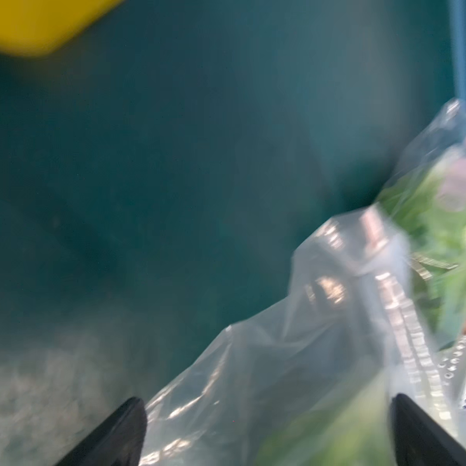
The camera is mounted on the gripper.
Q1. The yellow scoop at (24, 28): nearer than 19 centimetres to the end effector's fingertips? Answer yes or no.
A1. yes

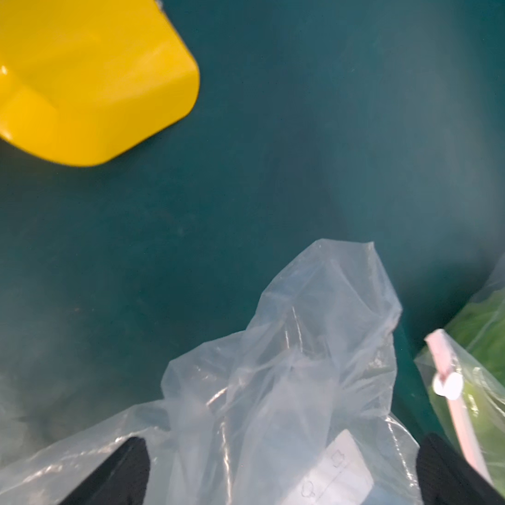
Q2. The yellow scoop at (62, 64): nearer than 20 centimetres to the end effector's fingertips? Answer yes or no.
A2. yes

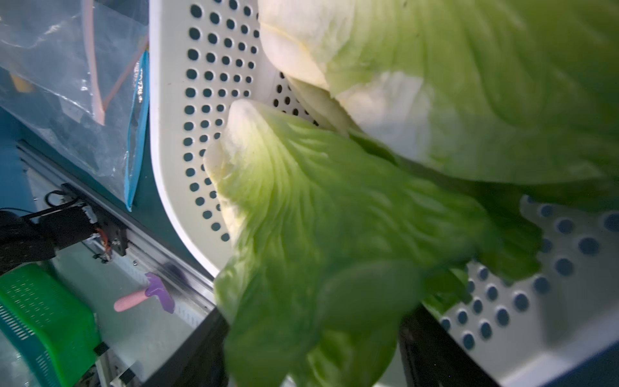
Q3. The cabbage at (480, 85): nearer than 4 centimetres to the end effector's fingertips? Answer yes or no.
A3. no

